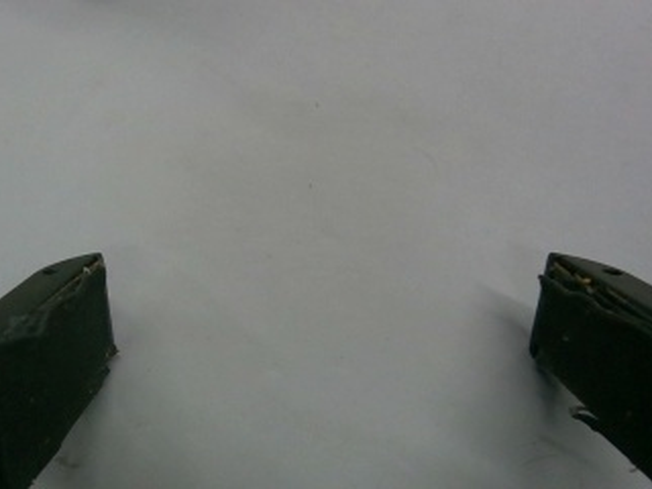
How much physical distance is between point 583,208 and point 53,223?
5.34 inches

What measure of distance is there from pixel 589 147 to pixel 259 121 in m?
0.092

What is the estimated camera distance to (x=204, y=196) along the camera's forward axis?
4.43 inches

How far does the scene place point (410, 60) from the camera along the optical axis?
14.1 cm

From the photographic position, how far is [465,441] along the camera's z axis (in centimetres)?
9.2

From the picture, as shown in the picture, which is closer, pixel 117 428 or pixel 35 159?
pixel 117 428

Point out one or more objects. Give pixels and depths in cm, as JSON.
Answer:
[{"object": "white sheet", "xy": [310, 153], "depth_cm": 12.1}]

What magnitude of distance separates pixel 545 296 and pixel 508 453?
0.033 m

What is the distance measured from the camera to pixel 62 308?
0.066 m

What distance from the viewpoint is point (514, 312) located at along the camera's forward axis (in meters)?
0.106

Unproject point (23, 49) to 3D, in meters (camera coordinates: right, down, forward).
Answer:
(-0.097, -0.063, 0.132)

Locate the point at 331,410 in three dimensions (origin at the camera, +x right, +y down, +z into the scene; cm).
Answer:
(0.1, 3.4, 9.2)

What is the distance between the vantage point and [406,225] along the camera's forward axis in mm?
114

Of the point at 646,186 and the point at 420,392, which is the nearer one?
the point at 420,392

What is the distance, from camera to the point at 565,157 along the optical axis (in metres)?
0.128

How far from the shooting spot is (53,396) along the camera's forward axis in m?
0.063

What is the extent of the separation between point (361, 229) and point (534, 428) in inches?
2.22

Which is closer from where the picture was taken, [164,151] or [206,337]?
[206,337]
